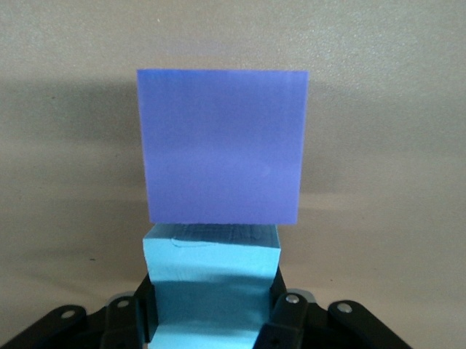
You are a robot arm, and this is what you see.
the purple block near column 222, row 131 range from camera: 9.6 centimeters
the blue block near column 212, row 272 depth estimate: 12.8 centimeters
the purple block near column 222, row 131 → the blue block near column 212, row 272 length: 6.8 centimeters
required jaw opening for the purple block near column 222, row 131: 5.6 centimeters
